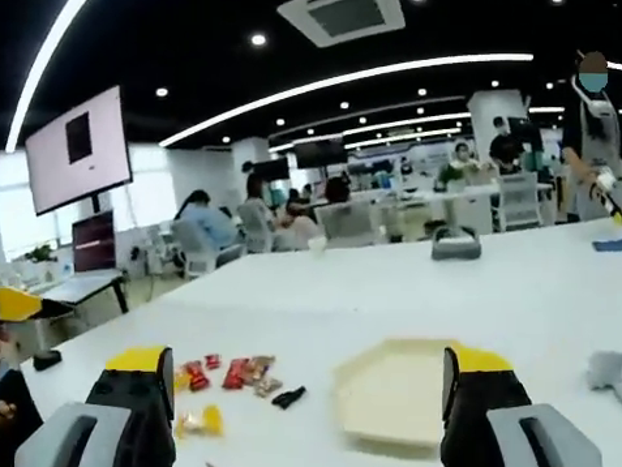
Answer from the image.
Input: Locate a yellow packet with one point.
Output: [200, 421]
Input: Say which is nearer to the lens: the white table at [382, 291] or the surface at [488, 202].
Output: the white table at [382, 291]
Input: Do you have the red packet in sight? Answer yes or no.
Output: yes
